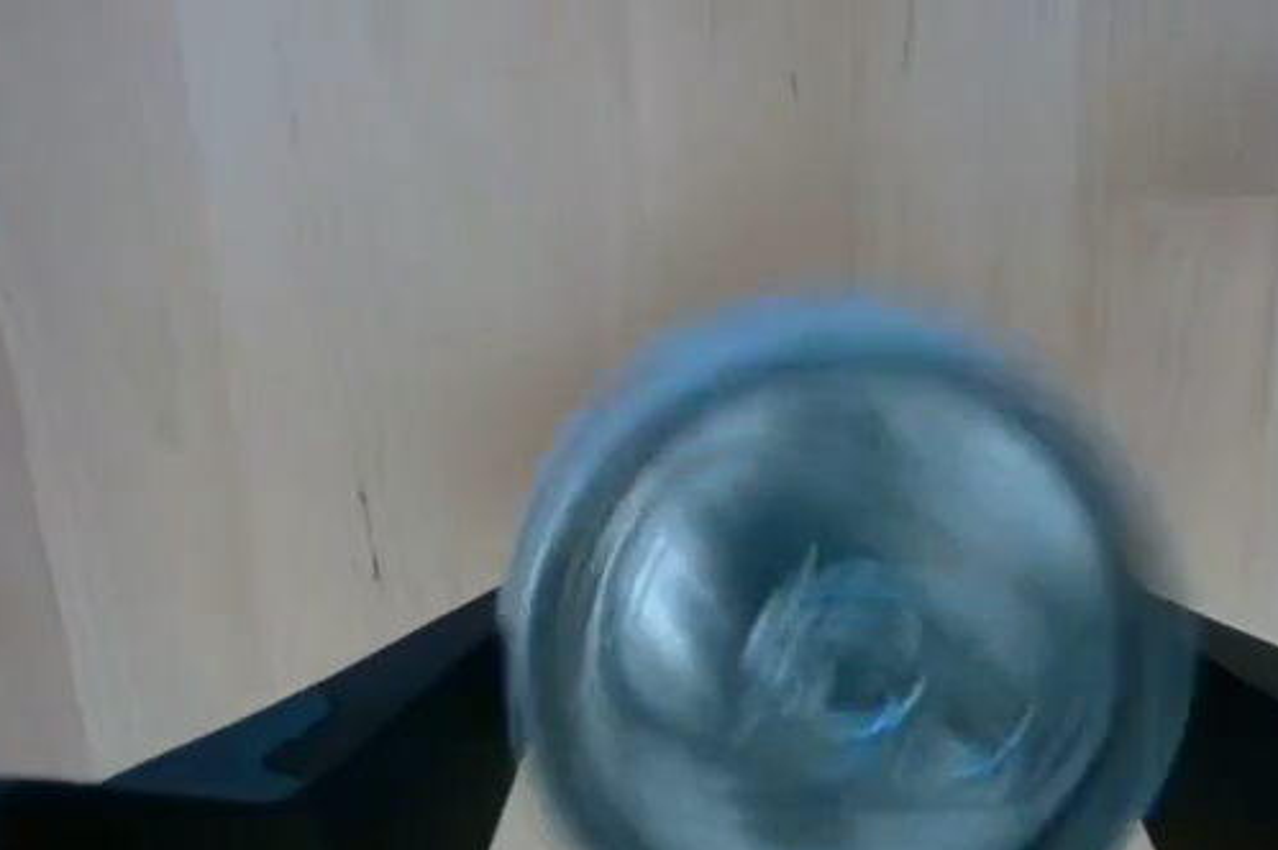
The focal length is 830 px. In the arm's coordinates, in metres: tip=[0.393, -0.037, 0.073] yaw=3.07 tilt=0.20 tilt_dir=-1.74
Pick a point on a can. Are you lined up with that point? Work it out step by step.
Can: at (851, 651)
Where the gripper would land: (801, 614)
Error right in the picture ≈ 0.003 m
Error up in the picture ≈ 0.003 m
Picture right, in the arm's axes = (cos(yaw), sin(yaw)) = (cos(3.07), sin(3.07)) = (-0.997, 0.072)
Picture up, in the arm's axes = (-sin(yaw), cos(yaw)) = (-0.072, -0.997)
Move = error right × picture right + error up × picture up = 0.003 × (-0.997, 0.072) + 0.003 × (-0.072, -0.997) = (-0.003, -0.003) m
Goal = tip + move = (0.393, -0.037) + (-0.003, -0.003) = (0.390, -0.040) m
Distance to move = √((-0.003)² + (-0.003)²) = 0.004 m
Lined up (within 0.02 m)? 0.004 < 0.02, so yes
